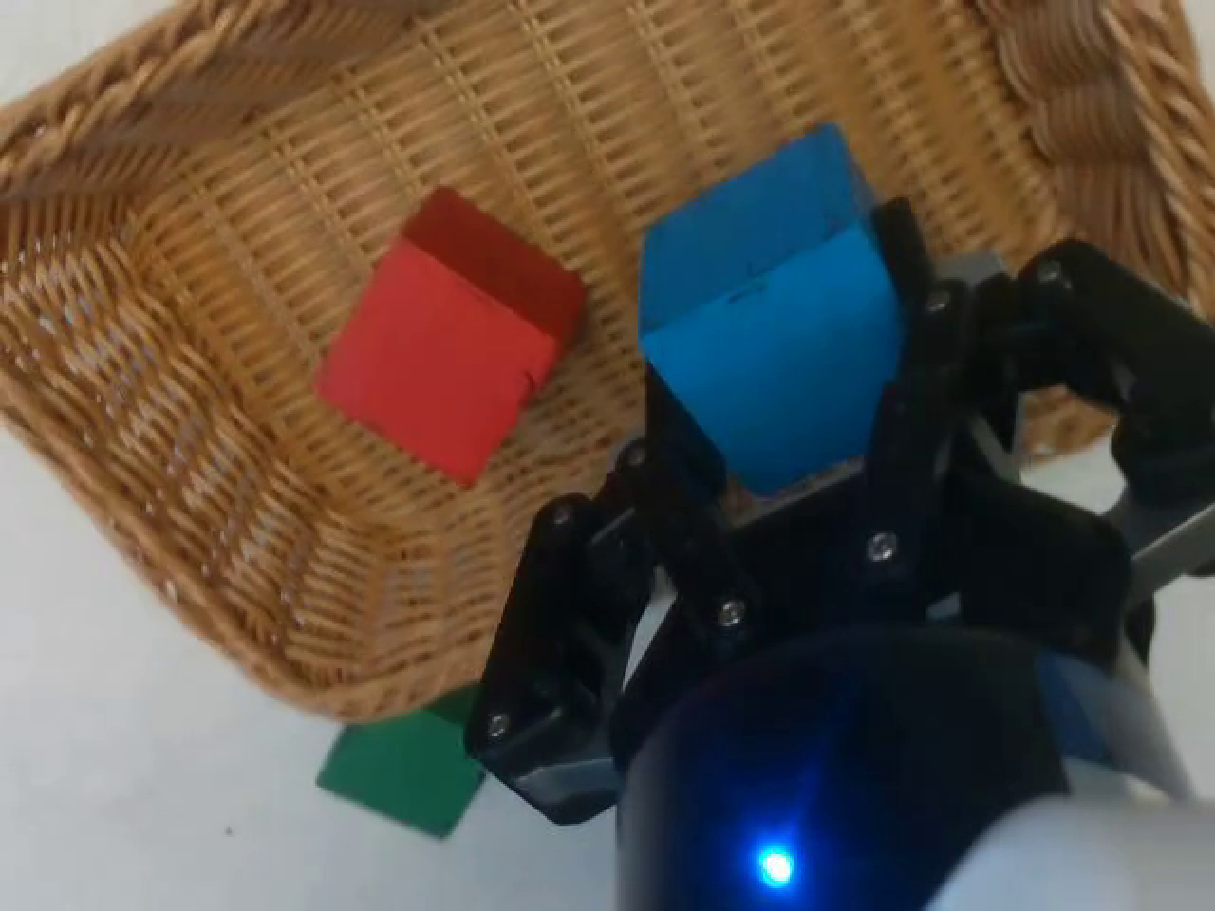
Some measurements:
Horizontal move in the image needed to bring the green block @ [403, 767] to the woven basket @ [209, 185]: left.
In image terms, the vertical direction the red block @ [462, 323] must move to reach the green block @ [403, 767] is down.
Sliding the green block @ [403, 767] over to the woven basket @ [209, 185] would move it in the image in this vertical direction: up.
The red block @ [462, 323] sits, compared with the woven basket @ [209, 185], to the right in the photo.
